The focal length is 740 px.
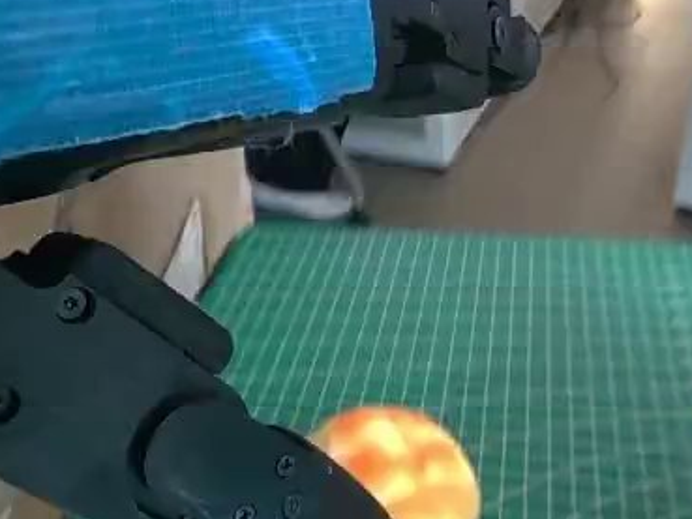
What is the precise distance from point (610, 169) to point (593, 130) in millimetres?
209

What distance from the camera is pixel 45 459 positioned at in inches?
3.16

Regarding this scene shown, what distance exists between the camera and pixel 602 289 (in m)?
0.40

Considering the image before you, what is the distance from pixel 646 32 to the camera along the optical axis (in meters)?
2.42

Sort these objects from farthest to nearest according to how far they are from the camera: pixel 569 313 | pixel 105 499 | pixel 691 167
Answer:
pixel 691 167, pixel 569 313, pixel 105 499

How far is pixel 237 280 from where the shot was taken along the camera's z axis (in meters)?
0.44

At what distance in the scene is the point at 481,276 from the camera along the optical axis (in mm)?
419

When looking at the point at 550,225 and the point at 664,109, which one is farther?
the point at 664,109

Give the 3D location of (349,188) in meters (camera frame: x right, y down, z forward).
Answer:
(0.010, -0.160, 1.641)

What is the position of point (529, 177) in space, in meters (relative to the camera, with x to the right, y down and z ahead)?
(0.437, -0.197, 1.725)

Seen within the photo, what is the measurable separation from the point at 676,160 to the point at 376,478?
1.69 metres

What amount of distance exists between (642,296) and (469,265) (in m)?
0.10

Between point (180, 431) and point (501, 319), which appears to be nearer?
point (180, 431)

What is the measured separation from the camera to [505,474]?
30.9cm

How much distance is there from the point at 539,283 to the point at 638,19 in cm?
246.4

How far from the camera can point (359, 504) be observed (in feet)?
0.35

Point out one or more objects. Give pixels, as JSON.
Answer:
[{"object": "bun", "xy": [389, 503]}]

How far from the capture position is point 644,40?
2.37m
